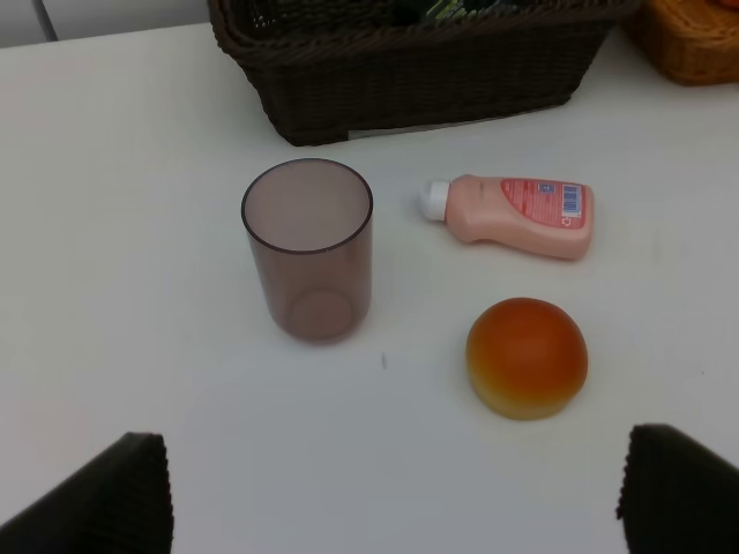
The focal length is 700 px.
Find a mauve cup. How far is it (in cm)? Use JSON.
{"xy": [306, 210], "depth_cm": 39.1}
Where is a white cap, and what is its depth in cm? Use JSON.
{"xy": [434, 193], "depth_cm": 46.9}
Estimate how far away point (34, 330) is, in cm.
43.4
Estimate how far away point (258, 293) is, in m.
0.452
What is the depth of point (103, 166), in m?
0.518
